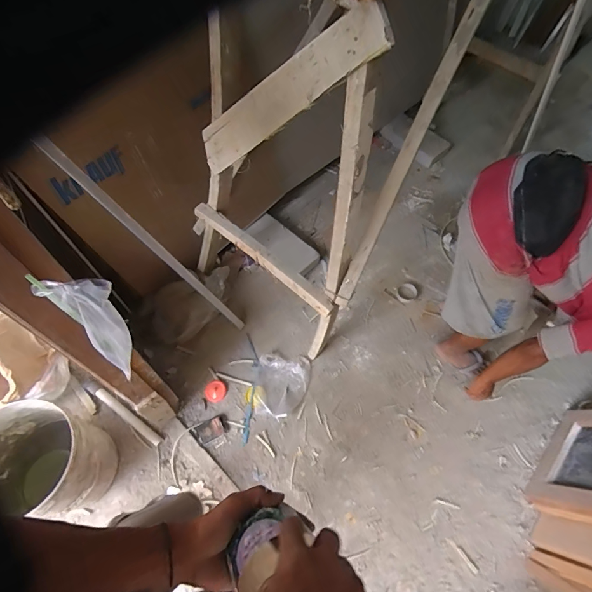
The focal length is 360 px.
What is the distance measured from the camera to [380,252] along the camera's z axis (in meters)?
1.780

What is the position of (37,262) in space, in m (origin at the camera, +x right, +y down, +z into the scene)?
(-0.385, -0.051, 0.543)

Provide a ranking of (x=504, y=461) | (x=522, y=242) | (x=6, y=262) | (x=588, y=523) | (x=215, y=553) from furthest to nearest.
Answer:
1. (x=504, y=461)
2. (x=588, y=523)
3. (x=522, y=242)
4. (x=6, y=262)
5. (x=215, y=553)

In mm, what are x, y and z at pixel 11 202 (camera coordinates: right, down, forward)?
(-328, -107, 420)

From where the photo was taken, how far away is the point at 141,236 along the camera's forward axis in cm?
116.2

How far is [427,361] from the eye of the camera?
5.042 feet

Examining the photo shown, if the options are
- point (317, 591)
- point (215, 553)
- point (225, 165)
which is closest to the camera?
point (317, 591)

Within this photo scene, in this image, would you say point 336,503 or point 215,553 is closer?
point 215,553

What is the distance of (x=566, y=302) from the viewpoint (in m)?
1.030

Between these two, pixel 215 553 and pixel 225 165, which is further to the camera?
pixel 225 165

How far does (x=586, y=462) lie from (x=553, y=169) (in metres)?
1.033

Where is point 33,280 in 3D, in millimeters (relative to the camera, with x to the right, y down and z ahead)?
(-340, -20, 472)

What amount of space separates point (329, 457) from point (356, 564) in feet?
1.077

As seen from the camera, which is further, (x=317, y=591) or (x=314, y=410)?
(x=314, y=410)

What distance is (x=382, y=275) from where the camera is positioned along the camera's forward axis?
1728mm

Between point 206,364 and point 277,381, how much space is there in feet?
1.016

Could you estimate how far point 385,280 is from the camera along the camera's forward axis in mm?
1722

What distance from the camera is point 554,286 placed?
3.182 feet

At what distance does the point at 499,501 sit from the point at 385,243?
3.806ft

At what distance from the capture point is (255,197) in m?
1.380

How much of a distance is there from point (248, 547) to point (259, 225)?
1.513m

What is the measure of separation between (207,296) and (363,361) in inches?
27.27

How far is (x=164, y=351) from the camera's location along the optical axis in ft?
4.841
